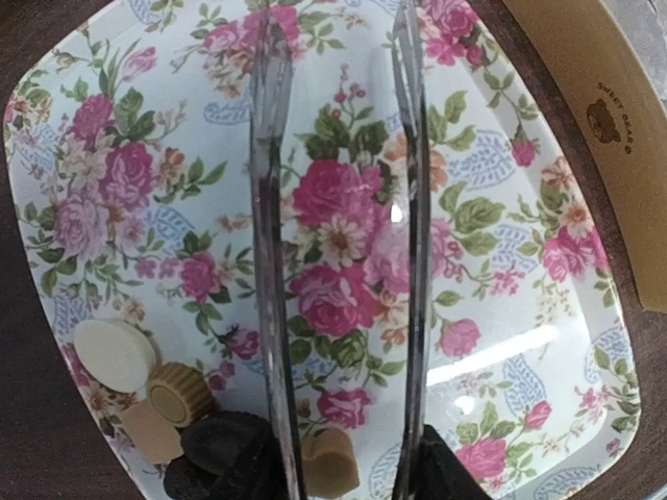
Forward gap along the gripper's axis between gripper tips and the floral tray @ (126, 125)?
7.3 cm
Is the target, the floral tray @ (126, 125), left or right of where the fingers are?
left
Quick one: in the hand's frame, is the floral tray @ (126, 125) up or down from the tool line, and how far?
up 8.8 cm
